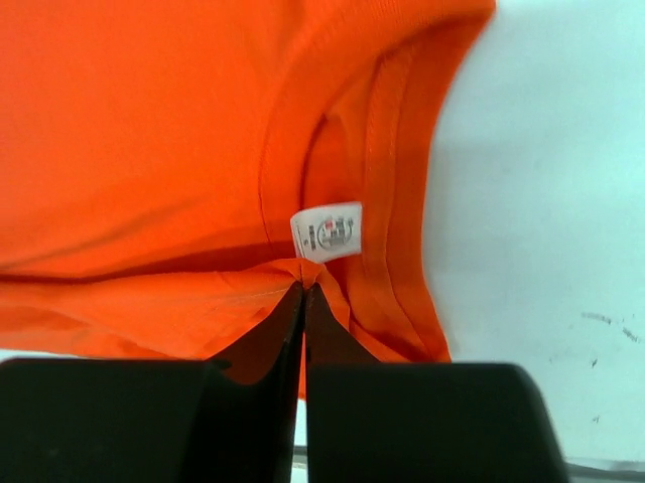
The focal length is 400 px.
[request] Along the viewing direction, how far away is point (553, 206)? Answer in m. Number only.
[reply] 0.169
[request] Along the viewing direction, how far away is point (19, 29)? Answer in m. Number only.
[reply] 0.157
[request] Along the viewing direction, how far away is point (622, 460)? Answer in m. Number only.
[reply] 0.268
[request] Along the viewing direction, how far away is point (429, 246)? Answer in m. Number only.
[reply] 0.190
[request] Along the viewing direction, how far away is point (328, 435)? Answer in m. Number only.
[reply] 0.030
[request] Along the viewing direction, how far away is point (590, 307)? Answer in m. Number only.
[reply] 0.198
[request] the depth at point (594, 194)? Answer in m. Number only.
[reply] 0.163
[request] Point (429, 246) and point (19, 29): distance? Answer in m. Number only.
[reply] 0.196
